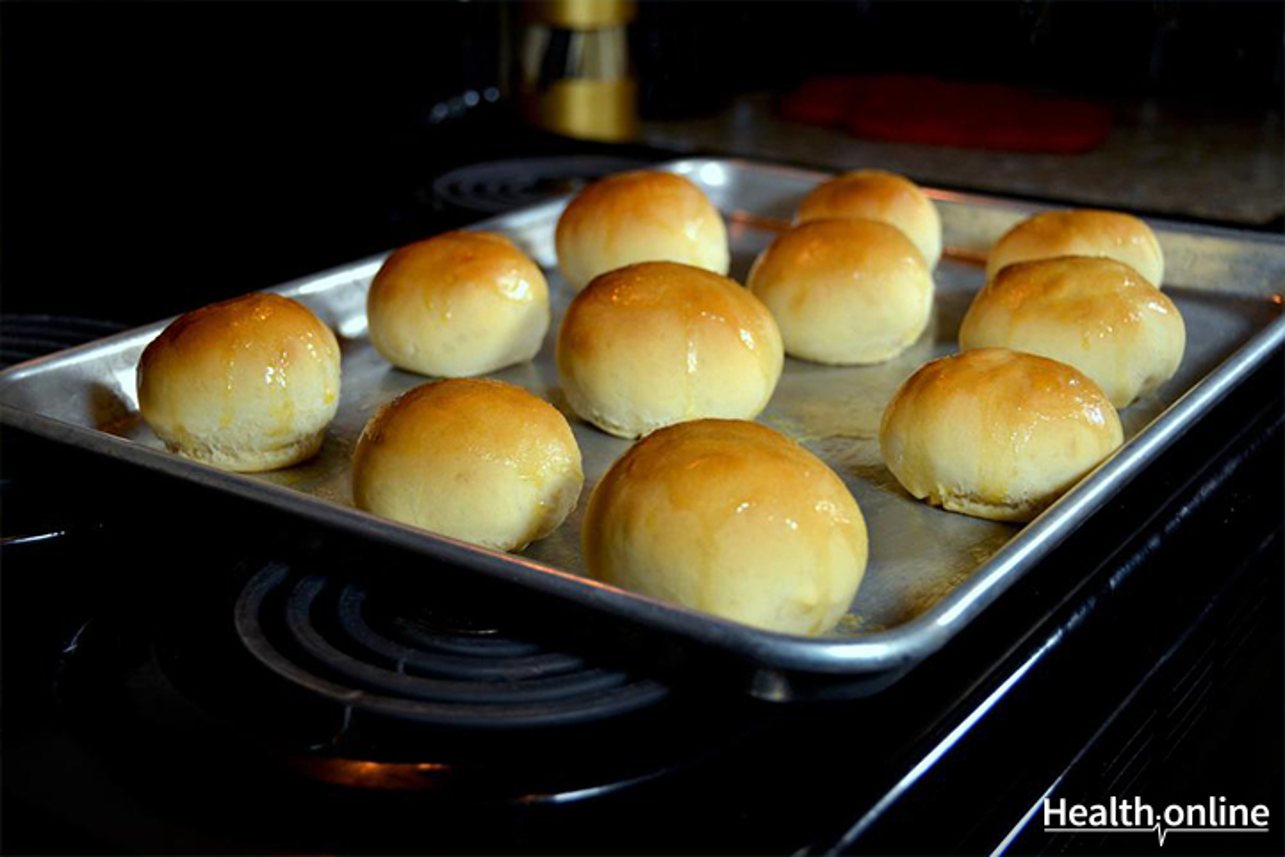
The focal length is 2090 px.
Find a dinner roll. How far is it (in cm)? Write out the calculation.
Location: (728, 526)
Edges: (592, 497), (863, 558)
Span in pixels = sqrt((863 - 592)^2 + (558 - 497)^2) = 278 px
Real span ≈ 8.2 cm
Depth = focal length * real span / span in pixels = 2090 * 8.2 / 278 = 61.6 cm
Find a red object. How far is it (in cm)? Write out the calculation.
Location: (949, 114)
Edges: (785, 100), (1109, 129)
Span in pixels = sqrt((1109 - 785)^2 + (129 - 100)^2) = 325 px
Real span ≈ 20.6 cm
Depth = focal length * real span / span in pixels = 2090 * 20.6 / 325 = 132.5 cm
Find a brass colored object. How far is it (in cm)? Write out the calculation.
Location: (589, 109)
Edges: (533, 106), (637, 111)
Span in pixels = sqrt((637 - 533)^2 + (111 - 106)^2) = 104 px
Real span ≈ 5.7 cm
Depth = focal length * real span / span in pixels = 2090 * 5.7 / 104 = 114.5 cm
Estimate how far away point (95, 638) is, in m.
0.607
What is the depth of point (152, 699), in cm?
58.6
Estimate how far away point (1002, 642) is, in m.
0.619
